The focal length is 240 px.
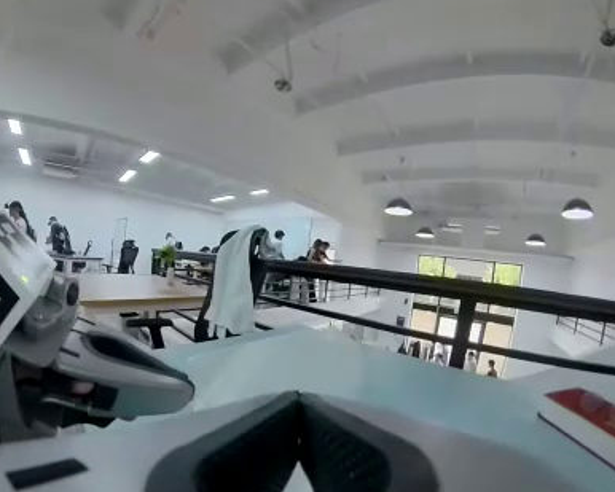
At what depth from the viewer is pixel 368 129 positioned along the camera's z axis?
13.944 ft

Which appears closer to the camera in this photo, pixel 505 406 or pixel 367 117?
pixel 505 406

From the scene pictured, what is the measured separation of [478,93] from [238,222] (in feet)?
17.617

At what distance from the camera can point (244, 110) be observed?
325.6 cm

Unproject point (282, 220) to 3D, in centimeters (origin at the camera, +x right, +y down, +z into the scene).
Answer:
(-58.2, -60.5, 568.4)

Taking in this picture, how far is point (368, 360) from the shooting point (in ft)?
2.093

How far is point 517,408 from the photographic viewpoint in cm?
35.0

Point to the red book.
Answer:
(611, 430)

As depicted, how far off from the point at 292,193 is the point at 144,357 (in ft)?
13.204

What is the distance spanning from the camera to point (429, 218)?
597.0cm

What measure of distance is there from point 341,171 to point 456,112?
2488 millimetres

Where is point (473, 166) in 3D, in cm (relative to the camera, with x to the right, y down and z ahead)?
(336.2, -170.3, 431.8)

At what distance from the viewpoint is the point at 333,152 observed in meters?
4.880

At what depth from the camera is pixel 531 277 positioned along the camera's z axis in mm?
4640

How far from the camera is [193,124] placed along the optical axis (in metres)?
2.701

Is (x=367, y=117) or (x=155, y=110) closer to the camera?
(x=155, y=110)

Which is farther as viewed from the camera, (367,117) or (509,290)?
(367,117)

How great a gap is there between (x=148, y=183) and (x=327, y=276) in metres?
5.802
